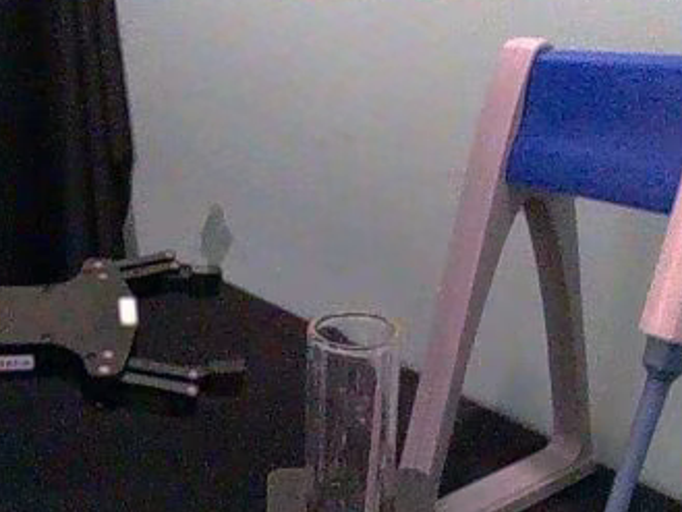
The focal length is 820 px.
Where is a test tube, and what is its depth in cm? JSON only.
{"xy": [367, 357], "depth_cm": 13.5}
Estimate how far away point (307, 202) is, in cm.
75.1
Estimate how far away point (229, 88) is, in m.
0.822
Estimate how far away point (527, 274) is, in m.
0.562
